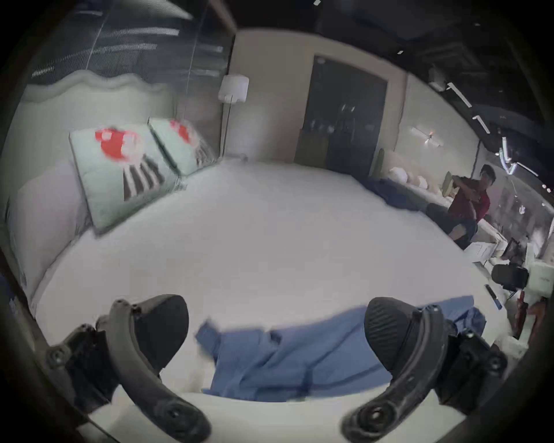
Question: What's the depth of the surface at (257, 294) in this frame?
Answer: 0.26 m

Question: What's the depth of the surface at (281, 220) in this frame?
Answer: 0.49 m

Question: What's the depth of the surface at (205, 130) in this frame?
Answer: 1.89 m

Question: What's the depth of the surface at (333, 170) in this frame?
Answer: 2.83 m

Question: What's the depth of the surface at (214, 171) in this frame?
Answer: 0.89 m

